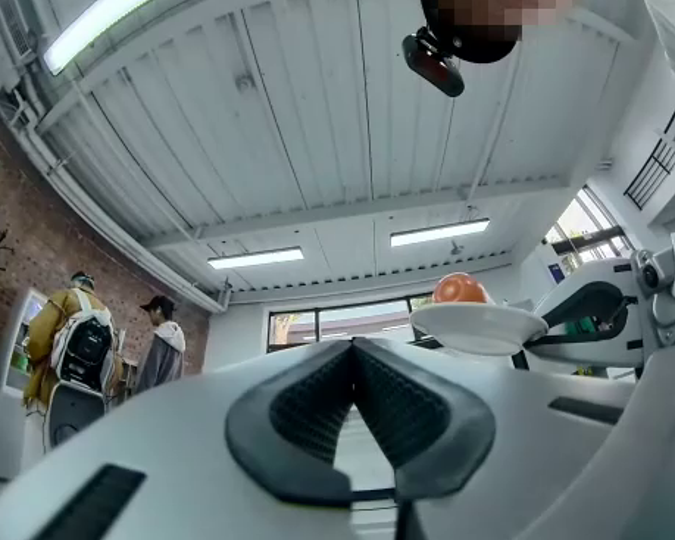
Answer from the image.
Question: Checking: how far is the surface at (408, 302) from my camera right now? Round it.
Answer: 381cm

Question: Find the plate. Give the pixel, then the depth in centimetres. If something is missing from the image, reply "skip".
Answer: (474, 330), 15cm

